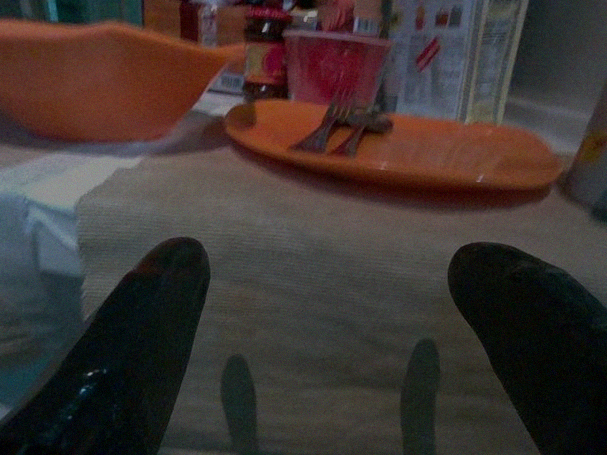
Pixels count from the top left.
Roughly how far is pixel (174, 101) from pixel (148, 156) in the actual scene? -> 3.7 cm
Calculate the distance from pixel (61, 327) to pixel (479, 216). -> 20.1 cm
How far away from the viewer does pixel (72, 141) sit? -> 21.5 cm
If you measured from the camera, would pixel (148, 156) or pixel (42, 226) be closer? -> pixel (42, 226)
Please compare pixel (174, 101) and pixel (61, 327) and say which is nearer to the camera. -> pixel (61, 327)
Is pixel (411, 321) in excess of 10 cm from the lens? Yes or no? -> yes
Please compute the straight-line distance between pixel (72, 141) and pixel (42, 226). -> 8.9 cm
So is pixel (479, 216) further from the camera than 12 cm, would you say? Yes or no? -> yes
